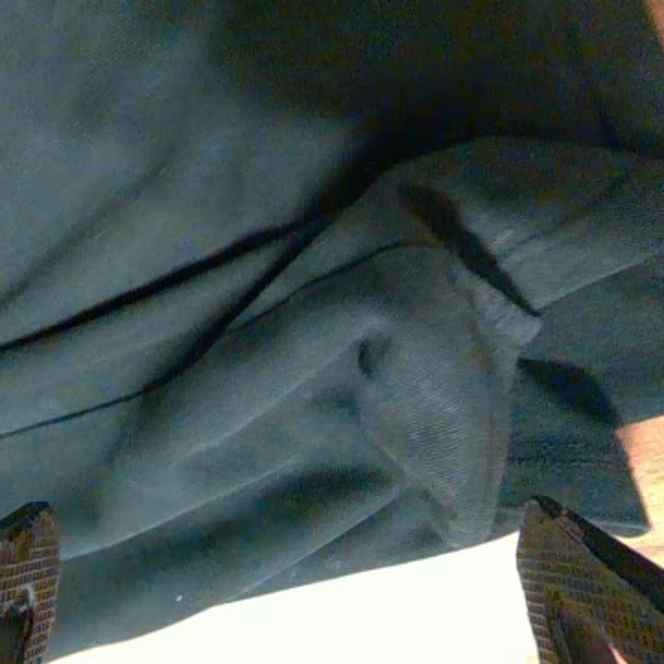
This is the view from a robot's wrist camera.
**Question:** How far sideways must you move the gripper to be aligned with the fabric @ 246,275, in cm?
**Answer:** From here, 1.1 cm to the left.

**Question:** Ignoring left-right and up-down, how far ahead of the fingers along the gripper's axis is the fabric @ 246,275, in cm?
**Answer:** About 8.8 cm, forward only.

